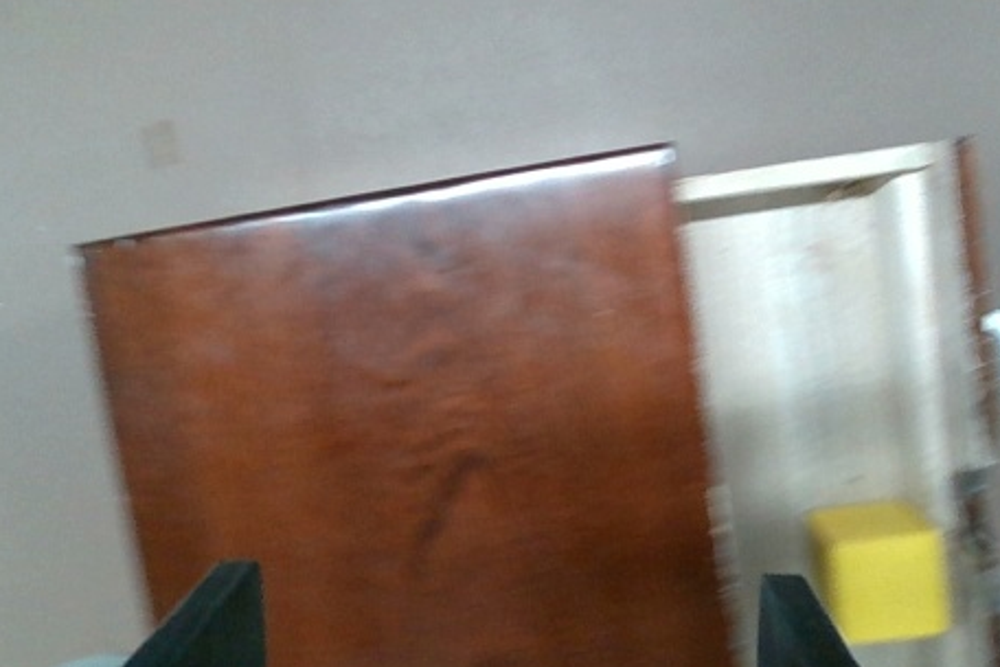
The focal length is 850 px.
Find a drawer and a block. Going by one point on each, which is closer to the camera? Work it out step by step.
Drawer: at (823, 354), depth ≈ 43.9 cm
Block: at (878, 569), depth ≈ 38.2 cm
Comparison: 38.2 < 43.9
Closer to the camera: block
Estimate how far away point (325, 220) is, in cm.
35.1
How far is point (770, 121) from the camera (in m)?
0.525
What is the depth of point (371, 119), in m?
0.551
